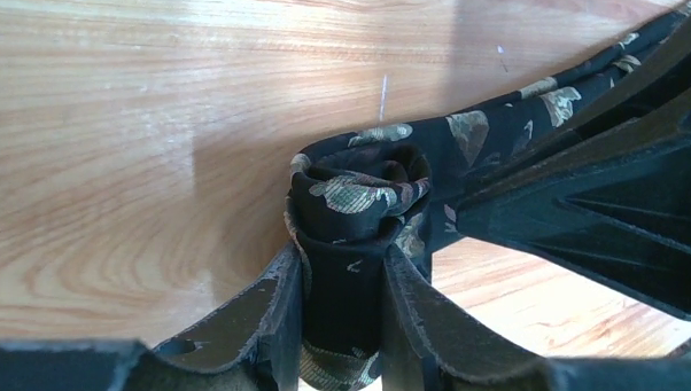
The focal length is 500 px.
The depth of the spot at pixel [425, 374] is 6.5 cm.
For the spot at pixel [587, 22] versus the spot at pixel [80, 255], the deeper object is the spot at pixel [587, 22].
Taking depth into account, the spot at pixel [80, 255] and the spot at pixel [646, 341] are 41.3 cm apart.
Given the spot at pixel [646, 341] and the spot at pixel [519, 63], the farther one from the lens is the spot at pixel [646, 341].
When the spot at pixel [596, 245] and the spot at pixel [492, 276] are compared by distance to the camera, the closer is the spot at pixel [596, 245].
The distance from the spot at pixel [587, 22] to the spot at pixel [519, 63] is 5.9 cm.
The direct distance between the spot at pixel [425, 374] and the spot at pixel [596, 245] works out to 11.5 cm.
